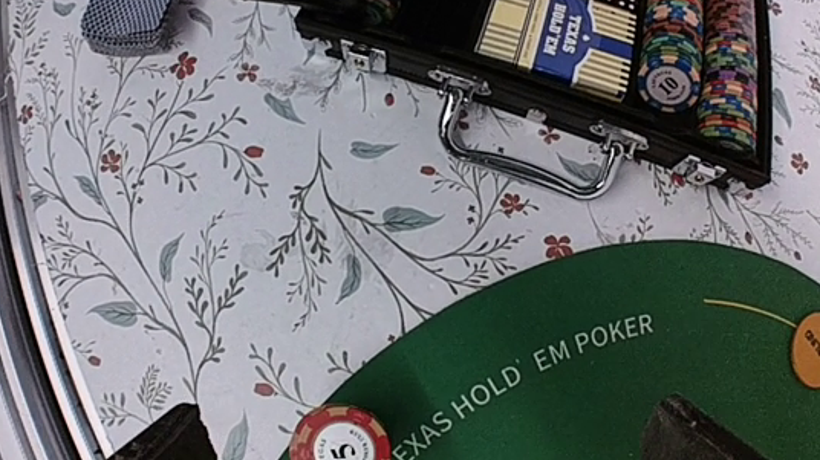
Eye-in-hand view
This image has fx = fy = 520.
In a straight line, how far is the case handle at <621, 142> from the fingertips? 23.0 cm
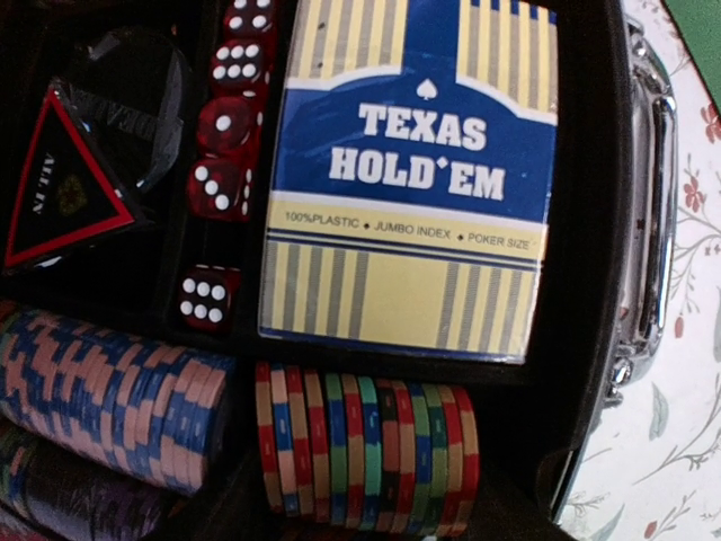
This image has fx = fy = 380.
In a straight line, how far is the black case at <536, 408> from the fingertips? 4.8 cm
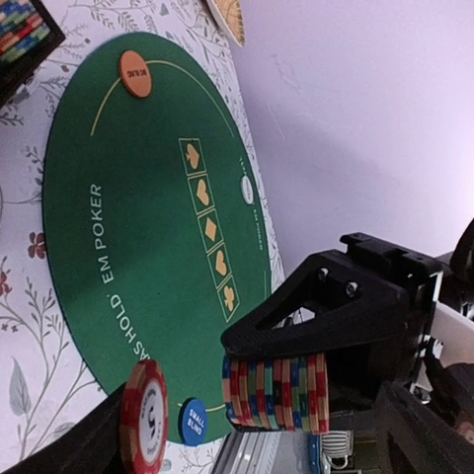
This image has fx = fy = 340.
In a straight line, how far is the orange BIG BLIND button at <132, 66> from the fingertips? 30.3 cm
